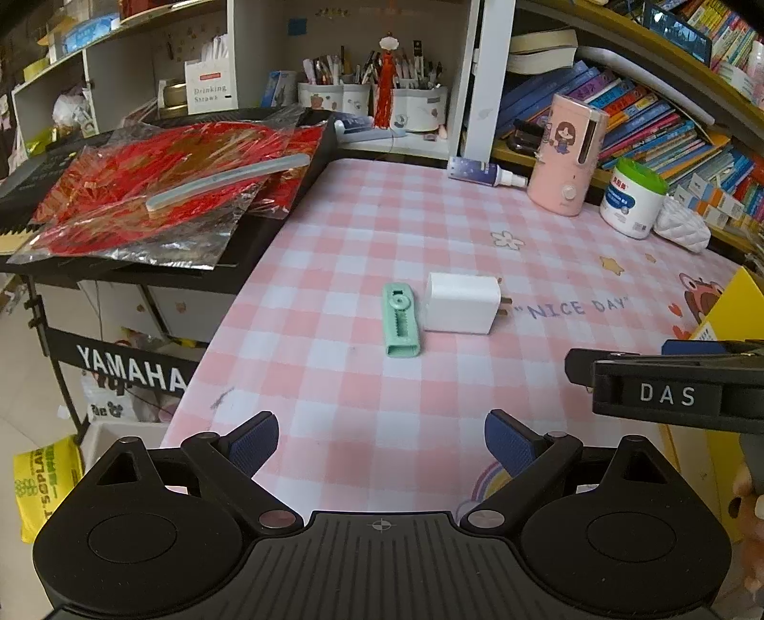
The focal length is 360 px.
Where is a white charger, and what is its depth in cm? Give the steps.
Position in the image: (460, 304)
Edge pixels: (424, 301), (500, 306)
Size in the image = √((500 - 424)² + (306 - 301)²) = 76 px
Real size ≈ 5.6 cm
Distance = focal length · real size / size in the image = 360 · 5.6 / 76 = 26.5 cm
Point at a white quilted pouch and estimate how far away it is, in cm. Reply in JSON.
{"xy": [680, 224], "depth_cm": 41.6}
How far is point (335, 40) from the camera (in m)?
0.585
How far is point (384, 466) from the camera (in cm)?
20.2
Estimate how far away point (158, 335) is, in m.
1.012
